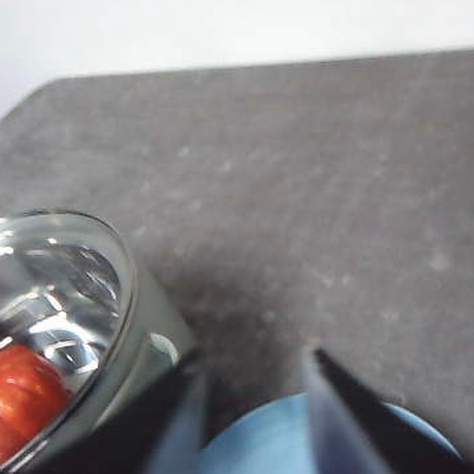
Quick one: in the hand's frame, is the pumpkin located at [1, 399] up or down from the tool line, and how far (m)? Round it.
Down 0.16m
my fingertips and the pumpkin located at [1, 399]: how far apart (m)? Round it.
0.30m
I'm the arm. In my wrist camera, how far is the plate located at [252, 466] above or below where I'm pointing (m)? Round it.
Down 0.21m
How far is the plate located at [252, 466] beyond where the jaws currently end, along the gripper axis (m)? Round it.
0.20m
